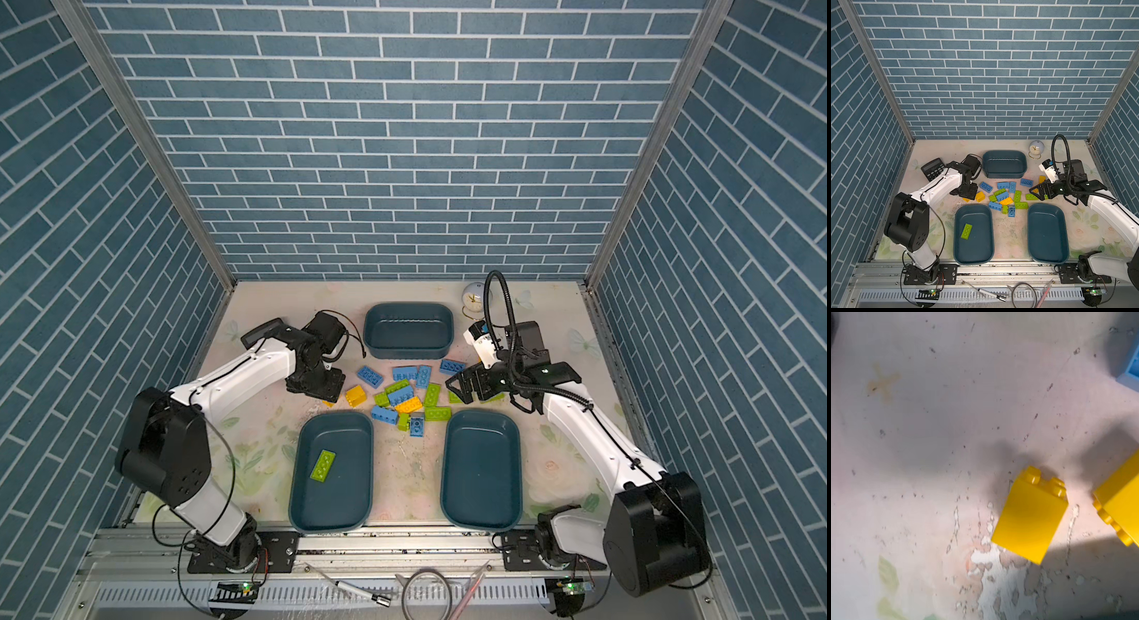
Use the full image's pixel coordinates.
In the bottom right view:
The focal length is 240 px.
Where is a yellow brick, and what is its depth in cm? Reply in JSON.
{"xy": [1031, 517], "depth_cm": 13.2}
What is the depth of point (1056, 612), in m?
0.181
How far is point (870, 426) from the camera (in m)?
0.162
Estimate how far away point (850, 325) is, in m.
0.148
